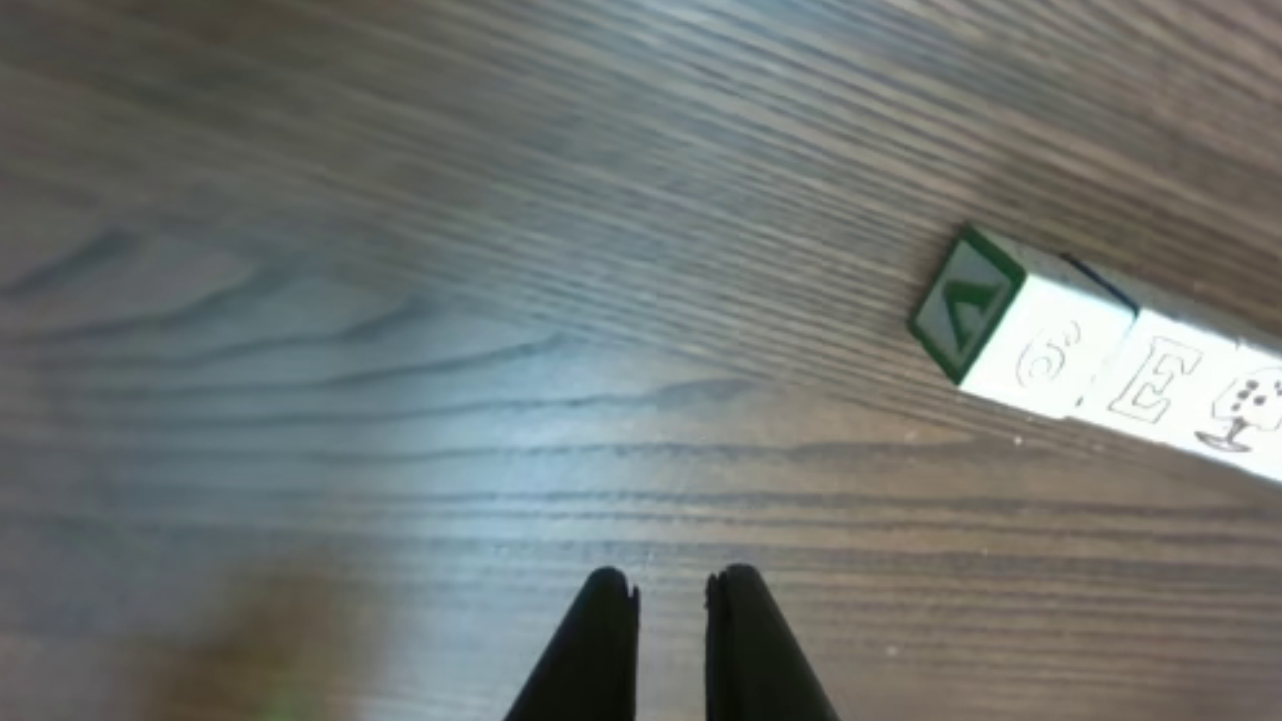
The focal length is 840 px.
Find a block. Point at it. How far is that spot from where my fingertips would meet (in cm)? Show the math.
Where the fingertips would meet: pixel (652, 611), depth ≈ 9.5 cm
Block: pixel (1022, 324), depth ≈ 17.5 cm
Forward = object depth − fingertip depth = 17.5 − 9.5 = 8.0 cm
Right of the fingertips ≈ 7.6 cm
Down from the fingertips ≈ -3.2 cm
Distance = √(forward² + right² + down²) = √(8.0² + 7.6² + (-3.2)²) = 11.5 cm
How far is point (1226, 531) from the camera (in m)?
0.258
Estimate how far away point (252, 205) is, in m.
0.170
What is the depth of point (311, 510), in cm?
20.6
